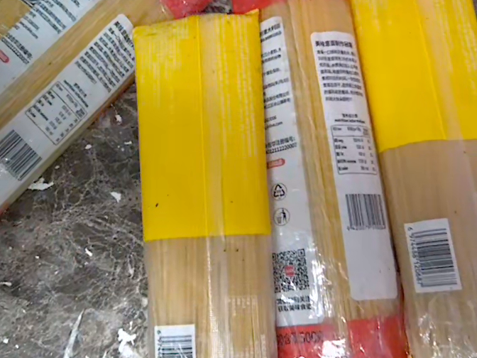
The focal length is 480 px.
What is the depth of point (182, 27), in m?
0.317
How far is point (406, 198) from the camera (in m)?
0.293
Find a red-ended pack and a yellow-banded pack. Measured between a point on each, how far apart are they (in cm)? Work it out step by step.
Red-ended pack: pixel (33, 123), depth: about 30.9 cm
Yellow-banded pack: pixel (205, 243), depth: about 28.5 cm
Offset in the image plane: about 13.1 cm
Depth offset = 30.9 - 28.5 = 2.4 cm
Distance = sqrt(offset in the image plane^2 + depth offset^2) = sqrt(13.1^2 + 2.4^2) = 13.3 cm
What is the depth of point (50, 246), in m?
0.328
